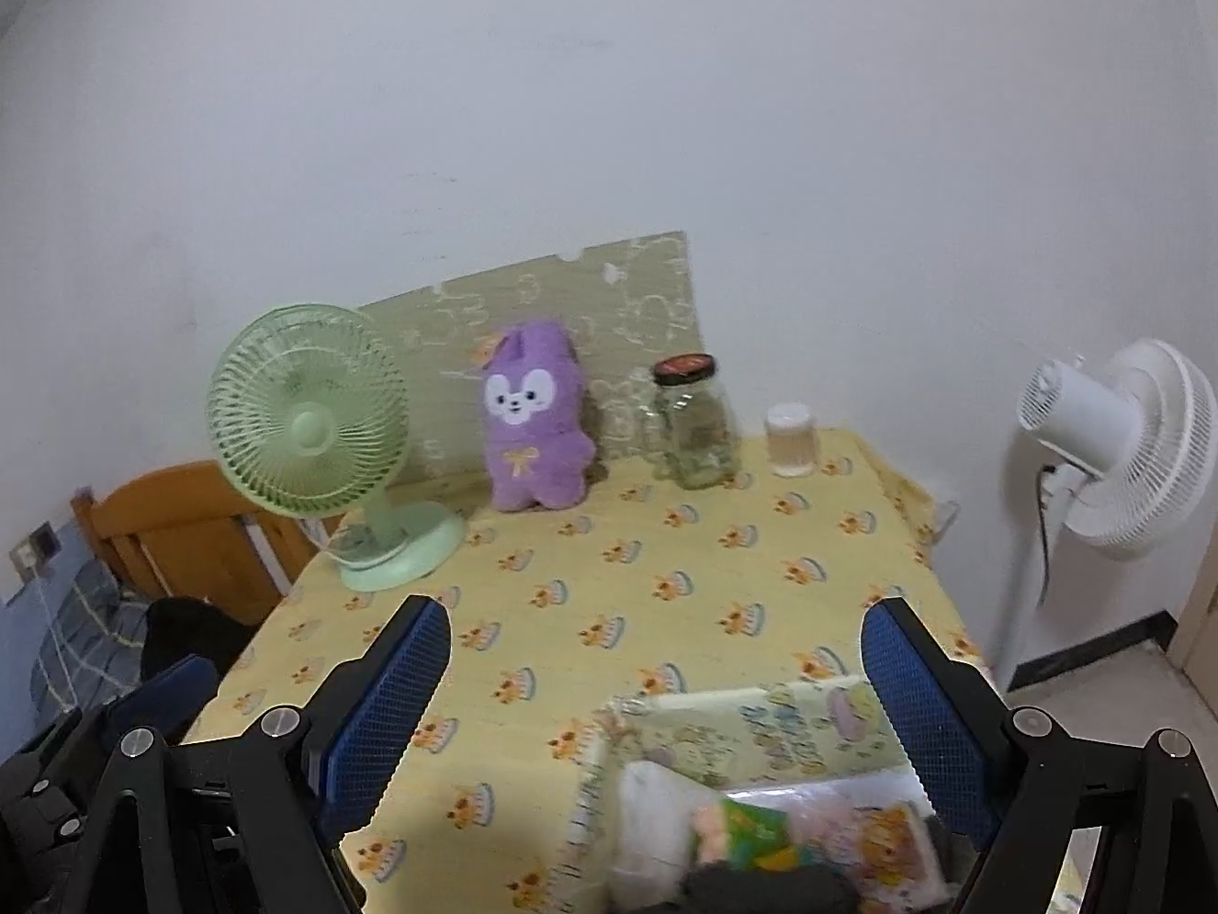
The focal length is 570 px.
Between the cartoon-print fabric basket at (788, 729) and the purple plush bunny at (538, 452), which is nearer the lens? the cartoon-print fabric basket
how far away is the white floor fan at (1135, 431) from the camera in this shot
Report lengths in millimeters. 498 mm
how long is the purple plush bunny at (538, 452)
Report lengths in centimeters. 22.2 cm
